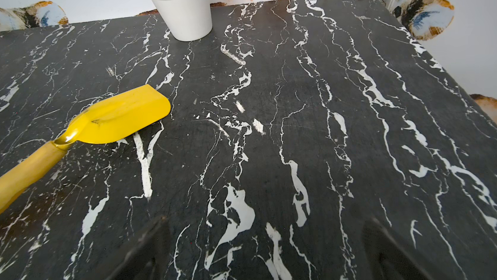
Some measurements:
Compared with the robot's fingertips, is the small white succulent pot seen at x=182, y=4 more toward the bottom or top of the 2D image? Top
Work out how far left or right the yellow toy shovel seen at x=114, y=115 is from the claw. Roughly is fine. Left: 15 cm
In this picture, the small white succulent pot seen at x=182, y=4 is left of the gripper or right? Left
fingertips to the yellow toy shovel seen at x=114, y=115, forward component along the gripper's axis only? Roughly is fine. 11 cm
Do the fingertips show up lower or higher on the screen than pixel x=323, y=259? Higher
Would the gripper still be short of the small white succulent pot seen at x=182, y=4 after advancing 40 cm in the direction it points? Nope
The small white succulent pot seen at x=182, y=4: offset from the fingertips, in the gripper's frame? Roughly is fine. Left: 12 cm; up: 9 cm; forward: 24 cm
